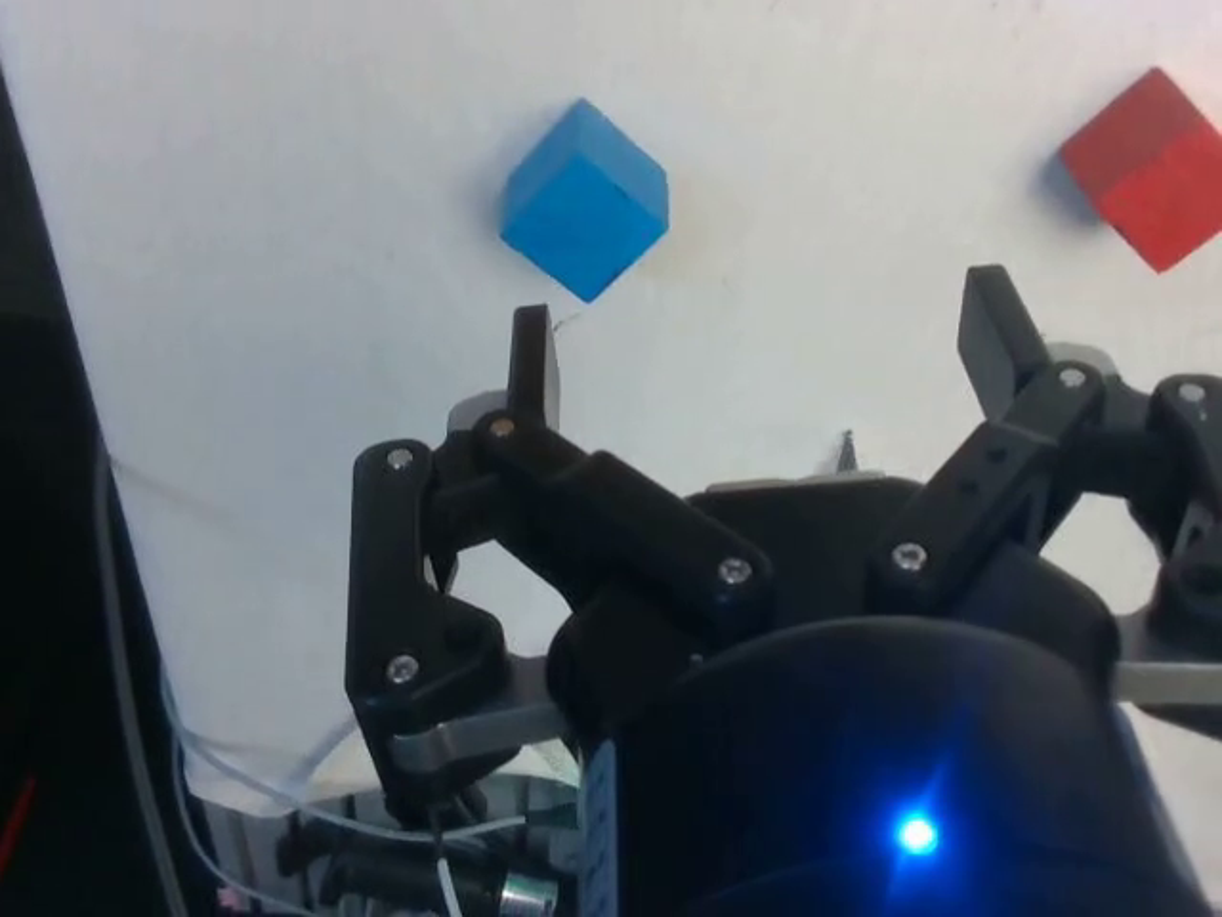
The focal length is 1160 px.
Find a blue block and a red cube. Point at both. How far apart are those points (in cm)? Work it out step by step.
Blue block: pixel (587, 201), depth ~ 44.9 cm
Red cube: pixel (1142, 161), depth ~ 44.3 cm
Difference in the image plane ~ 21.0 cm
Depth difference = 44.9 - 44.3 = 0.6 cm
Distance = sqrt(difference in the image plane**2 + depth difference**2) = sqrt(21.0**2 + 0.6**2) = 21.0 cm
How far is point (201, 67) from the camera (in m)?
0.47
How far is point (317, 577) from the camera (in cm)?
66.0
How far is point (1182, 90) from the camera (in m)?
0.47
